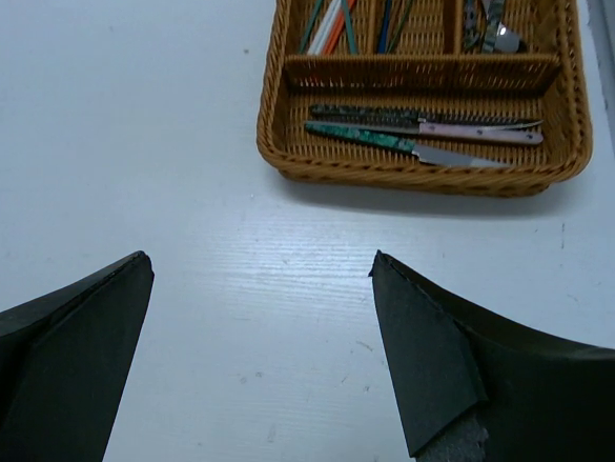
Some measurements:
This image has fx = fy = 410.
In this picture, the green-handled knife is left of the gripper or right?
right
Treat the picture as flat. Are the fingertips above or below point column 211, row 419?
above
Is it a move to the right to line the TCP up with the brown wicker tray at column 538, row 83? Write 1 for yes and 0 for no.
1
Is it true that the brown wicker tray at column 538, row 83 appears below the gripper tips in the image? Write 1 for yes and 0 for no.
0
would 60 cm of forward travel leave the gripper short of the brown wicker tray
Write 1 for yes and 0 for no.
0
